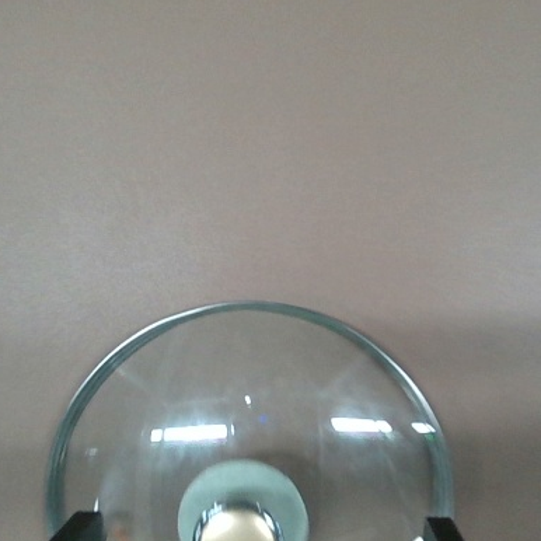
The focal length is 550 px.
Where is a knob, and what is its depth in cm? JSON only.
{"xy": [236, 540], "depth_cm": 26.9}
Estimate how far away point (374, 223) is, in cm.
32.2
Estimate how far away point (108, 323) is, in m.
0.323
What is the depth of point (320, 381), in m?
0.327
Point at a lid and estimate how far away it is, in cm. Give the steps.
Pixel: (254, 379)
Opposite edges: (46, 486), (452, 486)
Size in pixels = 452 - 46 = 406 px
Actual size: about 24.6 cm
Distance = focal length * actual size / size in pixels = 550 * 24.6 / 406 = 33.3 cm
